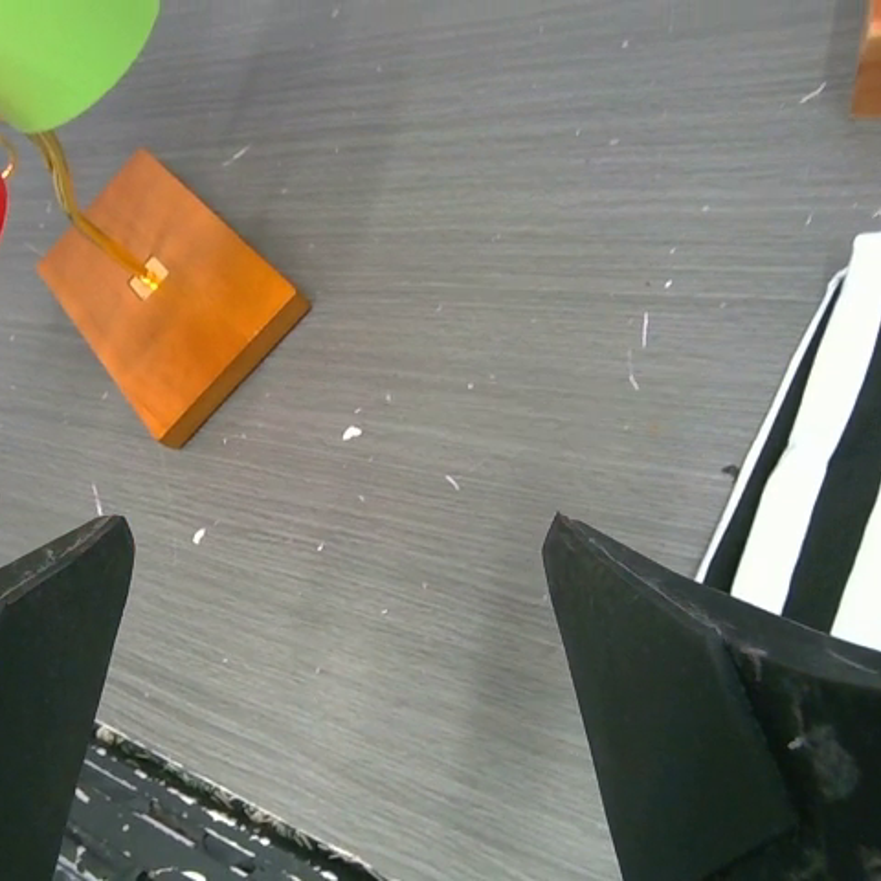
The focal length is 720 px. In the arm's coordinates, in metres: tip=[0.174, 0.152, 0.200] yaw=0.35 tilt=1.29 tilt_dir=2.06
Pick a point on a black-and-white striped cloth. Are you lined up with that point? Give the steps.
Black-and-white striped cloth: at (826, 540)
Going straight down, the gripper lands at: (540, 641)
Gap right in the image ≈ 0.112 m
Gap up in the image ≈ 0.028 m
Image right, in the arm's axes = (cos(yaw), sin(yaw)) = (cos(0.35), sin(0.35)) = (0.939, 0.343)
Image up, in the arm's axes = (-sin(yaw), cos(yaw)) = (-0.343, 0.939)
Move = gap right * image right + gap up * image up = 0.112 * (0.939, 0.343) + 0.028 * (-0.343, 0.939) = (0.096, 0.065) m
Goal = tip + move = (0.174, 0.152) + (0.096, 0.065) = (0.270, 0.217) m
Distance to move = sqrt(0.096^2 + 0.065^2) = 0.116 m
Lined up (within 0.02 m)? 0.116 >= 0.02, so no
